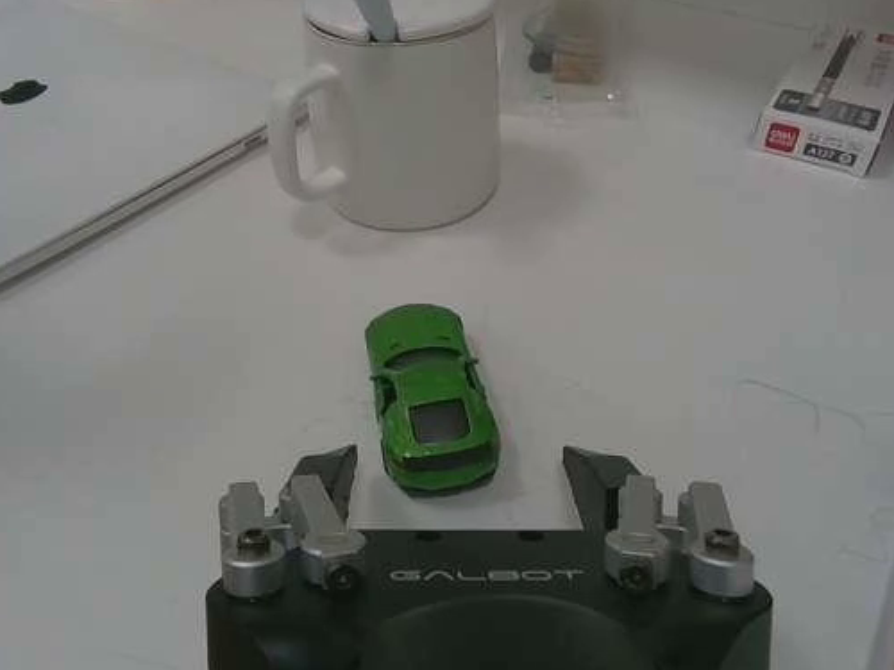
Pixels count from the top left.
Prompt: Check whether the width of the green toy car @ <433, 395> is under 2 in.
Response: Yes.

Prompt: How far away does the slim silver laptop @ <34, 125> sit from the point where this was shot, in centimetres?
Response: Roughly 40.7 cm.

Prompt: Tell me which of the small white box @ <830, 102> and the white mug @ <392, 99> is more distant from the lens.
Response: The small white box is further away.

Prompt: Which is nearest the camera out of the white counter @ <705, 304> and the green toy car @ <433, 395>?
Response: The green toy car sits closer.

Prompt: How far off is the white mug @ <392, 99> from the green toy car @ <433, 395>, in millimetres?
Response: My estimate is 136 mm.

